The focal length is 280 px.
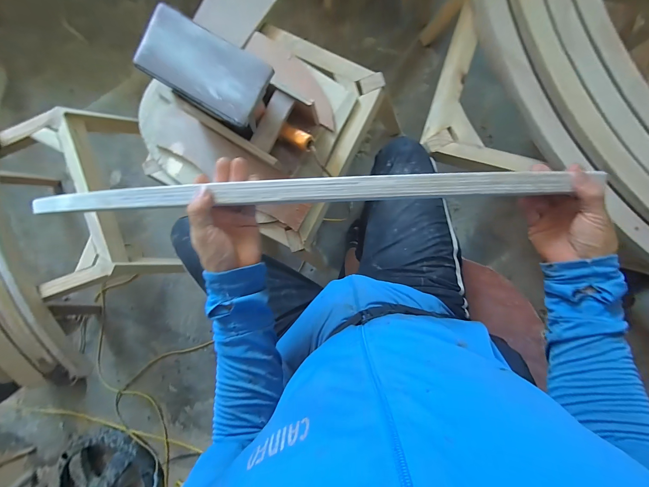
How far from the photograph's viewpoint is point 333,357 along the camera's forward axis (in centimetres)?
31.3

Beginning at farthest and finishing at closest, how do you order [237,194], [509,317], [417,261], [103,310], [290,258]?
[103,310] → [290,258] → [509,317] → [417,261] → [237,194]

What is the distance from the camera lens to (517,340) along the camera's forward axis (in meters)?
0.612

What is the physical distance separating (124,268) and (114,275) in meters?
0.094

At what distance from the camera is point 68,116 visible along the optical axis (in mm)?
738

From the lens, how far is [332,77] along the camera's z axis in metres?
0.651

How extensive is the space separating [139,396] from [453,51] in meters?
1.579

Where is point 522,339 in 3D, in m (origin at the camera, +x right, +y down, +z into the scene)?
(0.426, 0.206, 0.607)

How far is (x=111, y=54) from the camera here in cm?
115.0

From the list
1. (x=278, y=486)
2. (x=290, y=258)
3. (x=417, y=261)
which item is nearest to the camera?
(x=278, y=486)

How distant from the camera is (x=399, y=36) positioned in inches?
39.19

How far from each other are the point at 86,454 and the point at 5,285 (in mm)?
860

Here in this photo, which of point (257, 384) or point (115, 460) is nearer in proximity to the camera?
point (257, 384)

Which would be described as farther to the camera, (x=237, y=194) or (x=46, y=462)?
(x=46, y=462)

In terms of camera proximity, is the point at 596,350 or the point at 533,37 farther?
the point at 533,37

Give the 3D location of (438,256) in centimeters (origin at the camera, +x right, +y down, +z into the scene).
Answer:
(20.9, 2.3, 51.4)

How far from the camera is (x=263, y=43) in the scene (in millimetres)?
641

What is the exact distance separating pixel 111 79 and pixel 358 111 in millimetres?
1166

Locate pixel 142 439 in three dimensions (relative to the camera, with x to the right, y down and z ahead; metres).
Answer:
(-0.740, 0.797, 1.147)

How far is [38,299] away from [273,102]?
0.806 meters

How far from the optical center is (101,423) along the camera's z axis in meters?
1.164

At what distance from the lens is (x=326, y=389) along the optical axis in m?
0.257

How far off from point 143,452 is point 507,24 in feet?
5.847
